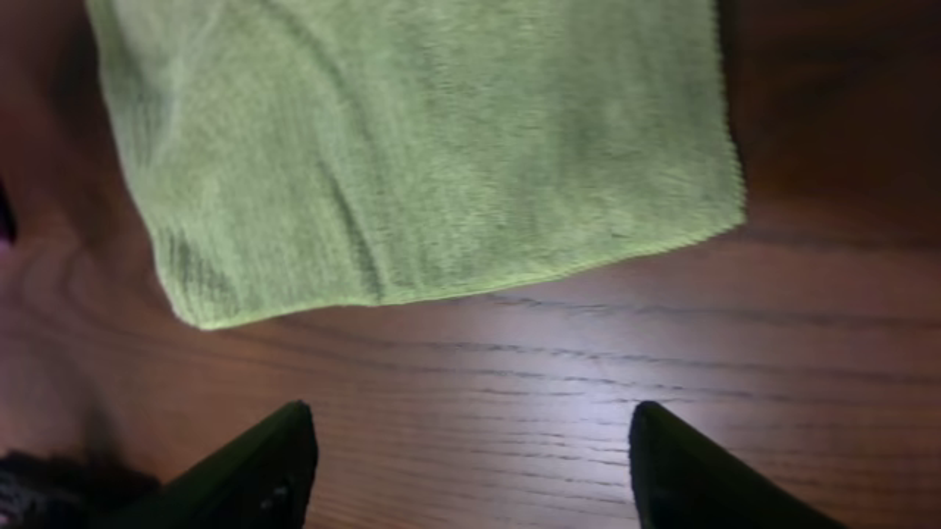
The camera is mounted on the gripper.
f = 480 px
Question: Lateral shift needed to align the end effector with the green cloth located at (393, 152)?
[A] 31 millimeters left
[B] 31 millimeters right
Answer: [A]

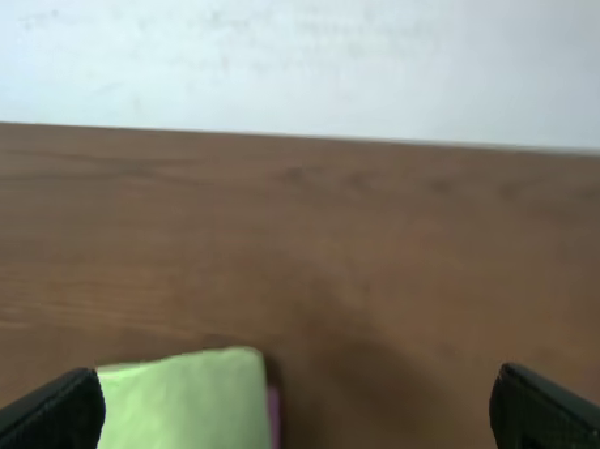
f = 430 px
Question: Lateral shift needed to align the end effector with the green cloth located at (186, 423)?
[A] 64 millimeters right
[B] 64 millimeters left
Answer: [B]

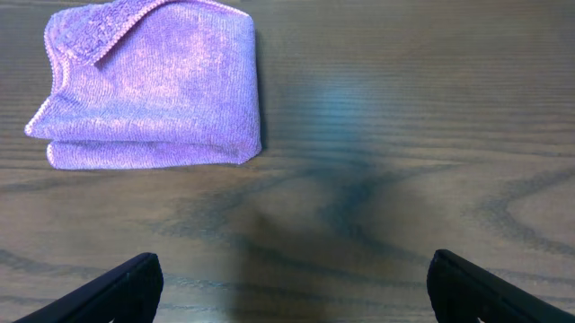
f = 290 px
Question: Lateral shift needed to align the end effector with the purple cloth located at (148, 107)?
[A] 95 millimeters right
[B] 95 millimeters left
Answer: [B]

